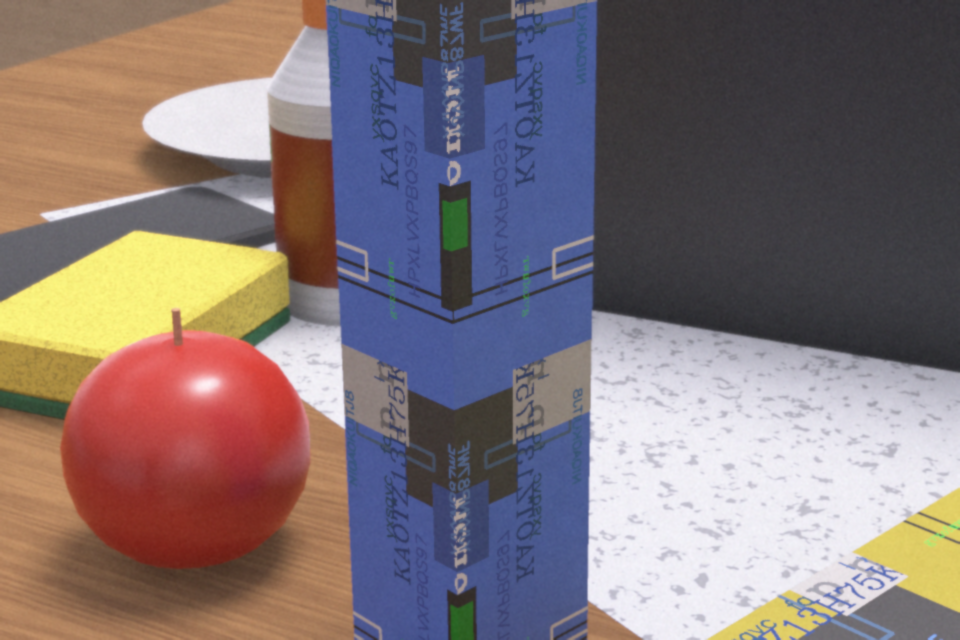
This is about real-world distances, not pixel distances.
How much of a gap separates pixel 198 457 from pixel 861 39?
0.881 ft

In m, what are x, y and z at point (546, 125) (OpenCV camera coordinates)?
(0.014, -0.042, 0.373)

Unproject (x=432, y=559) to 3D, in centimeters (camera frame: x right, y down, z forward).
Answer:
(-1.1, 5.5, 39.9)

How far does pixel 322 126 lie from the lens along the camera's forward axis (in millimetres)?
614

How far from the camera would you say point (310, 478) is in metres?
0.530

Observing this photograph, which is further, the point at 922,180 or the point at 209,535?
the point at 922,180

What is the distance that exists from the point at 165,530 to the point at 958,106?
0.961ft

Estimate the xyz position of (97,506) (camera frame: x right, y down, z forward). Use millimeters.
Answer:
(-101, 49, 455)

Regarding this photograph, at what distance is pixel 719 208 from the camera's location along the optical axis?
61.7cm

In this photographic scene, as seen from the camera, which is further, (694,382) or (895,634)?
(694,382)

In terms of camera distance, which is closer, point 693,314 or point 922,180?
point 922,180

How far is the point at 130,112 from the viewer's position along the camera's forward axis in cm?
92.6

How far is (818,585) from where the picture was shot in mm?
393

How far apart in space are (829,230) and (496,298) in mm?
255

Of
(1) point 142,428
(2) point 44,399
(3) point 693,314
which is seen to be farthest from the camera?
(3) point 693,314

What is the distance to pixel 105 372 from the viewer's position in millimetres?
463

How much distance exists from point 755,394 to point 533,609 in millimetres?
191

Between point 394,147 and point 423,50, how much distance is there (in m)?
0.025

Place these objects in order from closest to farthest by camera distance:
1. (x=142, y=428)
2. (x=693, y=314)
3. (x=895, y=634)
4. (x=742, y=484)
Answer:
(x=895, y=634) → (x=142, y=428) → (x=742, y=484) → (x=693, y=314)

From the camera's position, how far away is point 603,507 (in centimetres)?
51.1

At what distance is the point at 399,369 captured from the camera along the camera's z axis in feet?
1.274

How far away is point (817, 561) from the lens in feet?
1.575

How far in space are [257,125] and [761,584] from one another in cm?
48.7
